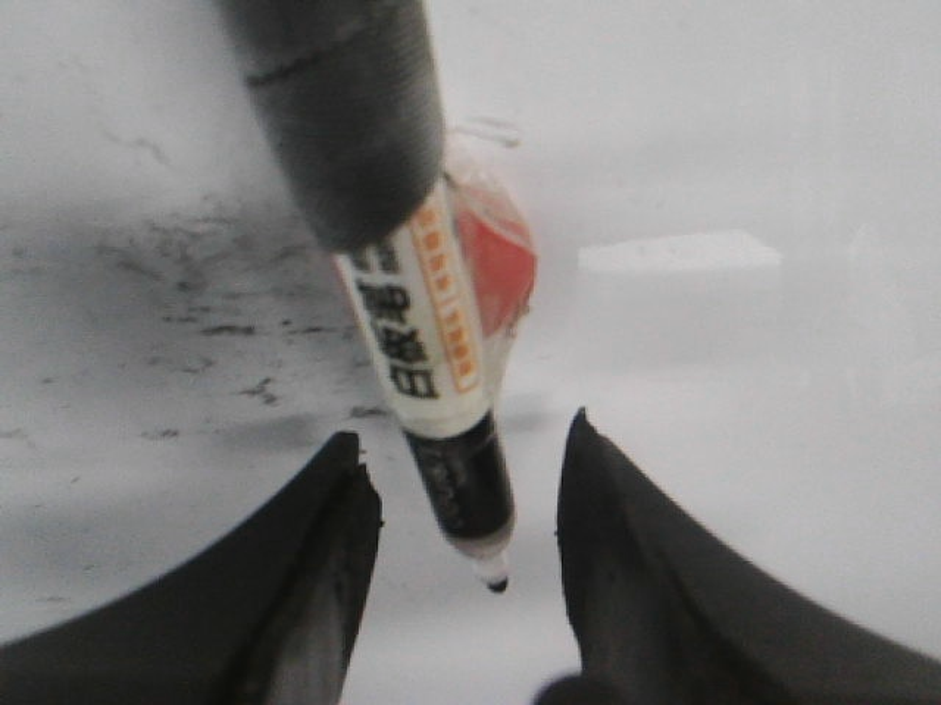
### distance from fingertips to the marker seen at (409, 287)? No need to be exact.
2 inches

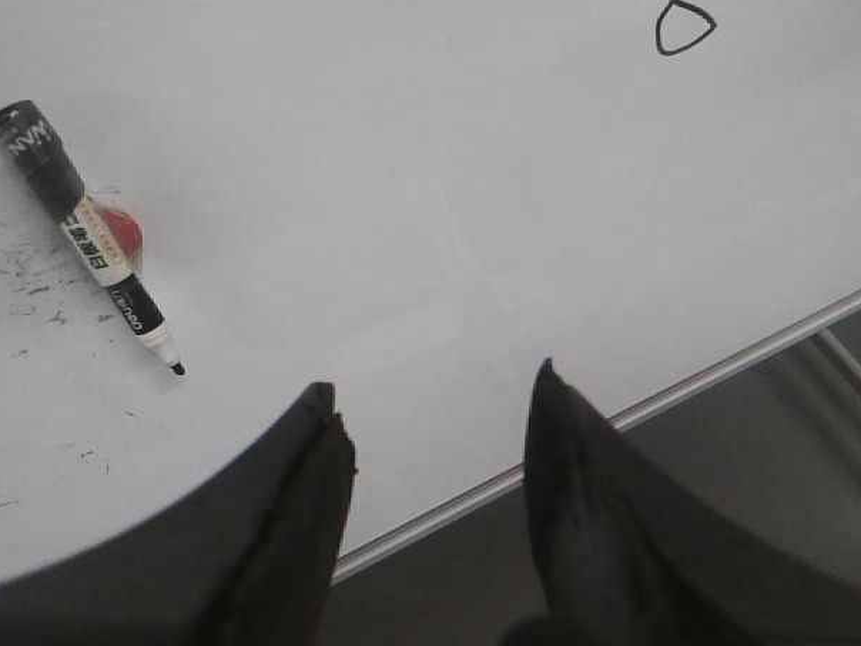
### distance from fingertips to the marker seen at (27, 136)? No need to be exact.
10 inches

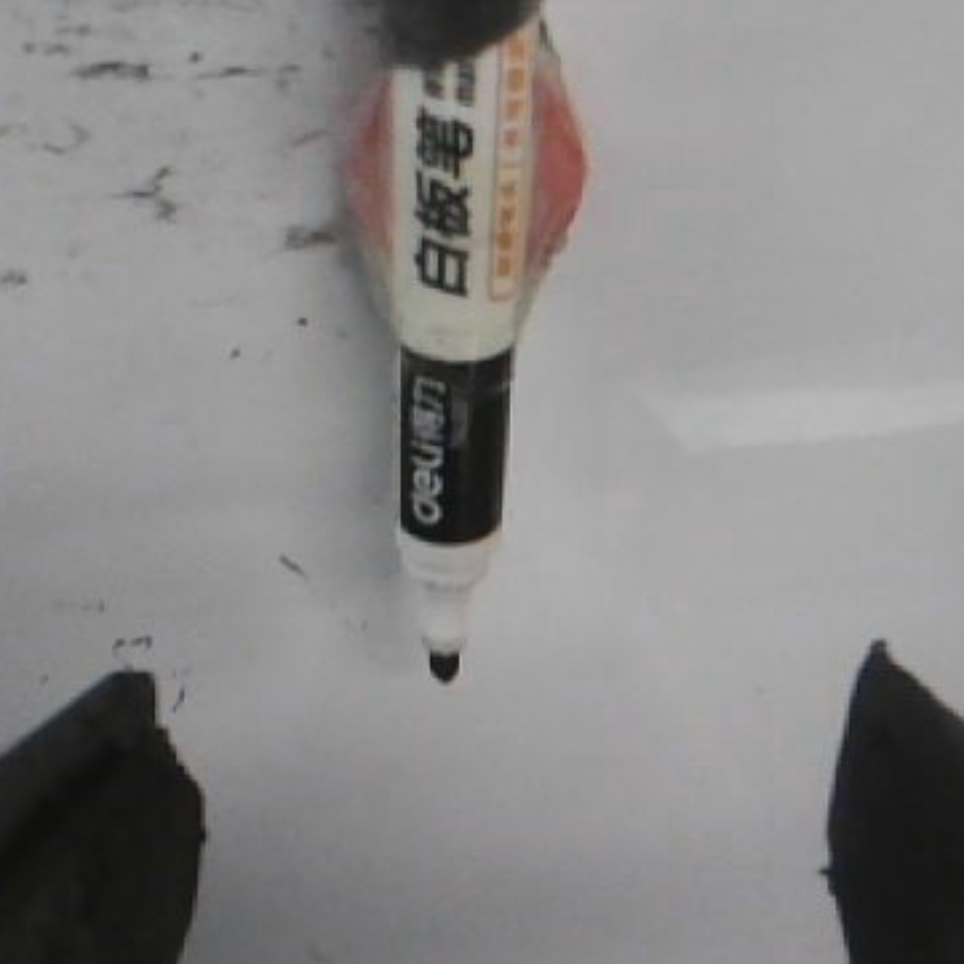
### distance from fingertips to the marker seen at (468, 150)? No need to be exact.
3 inches

